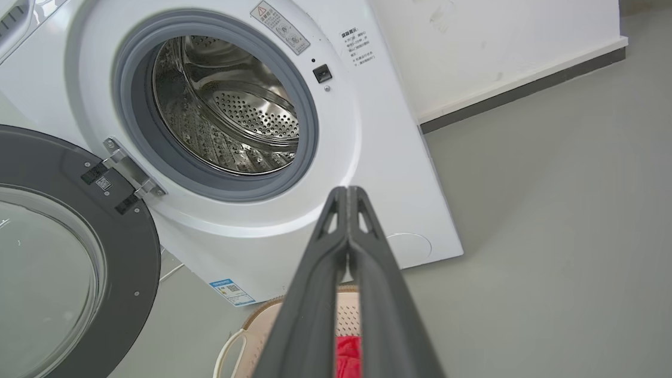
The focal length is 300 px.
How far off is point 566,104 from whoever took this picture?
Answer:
85.9 centimeters
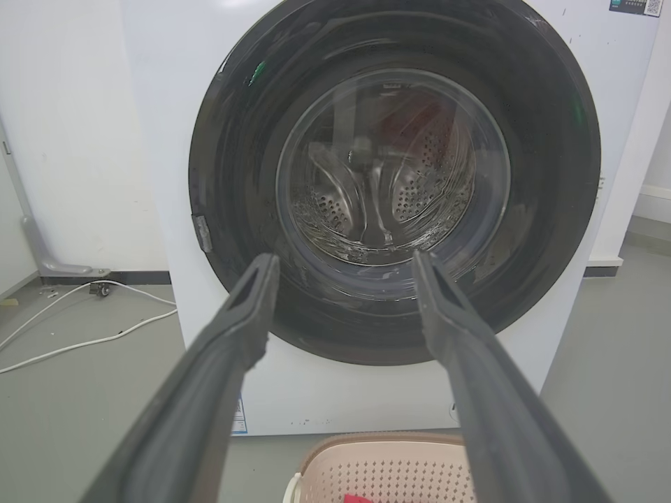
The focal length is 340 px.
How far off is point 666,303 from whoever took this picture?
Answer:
103.8 centimeters
